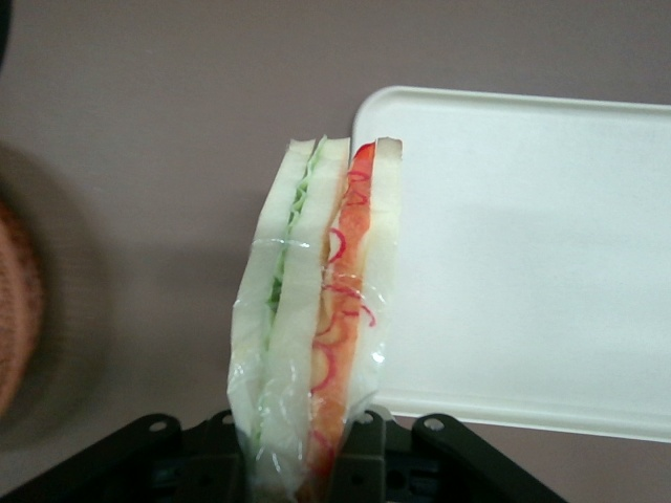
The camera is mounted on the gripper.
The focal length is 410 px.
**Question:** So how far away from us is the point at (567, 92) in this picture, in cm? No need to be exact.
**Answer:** 32 cm.

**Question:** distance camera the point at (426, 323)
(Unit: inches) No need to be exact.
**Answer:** 14 in.

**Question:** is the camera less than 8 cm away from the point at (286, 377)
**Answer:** No.

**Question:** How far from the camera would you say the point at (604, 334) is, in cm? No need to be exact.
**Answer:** 34 cm.

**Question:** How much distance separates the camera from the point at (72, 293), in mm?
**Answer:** 359 mm.

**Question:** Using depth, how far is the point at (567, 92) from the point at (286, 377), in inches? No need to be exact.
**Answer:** 13 in.

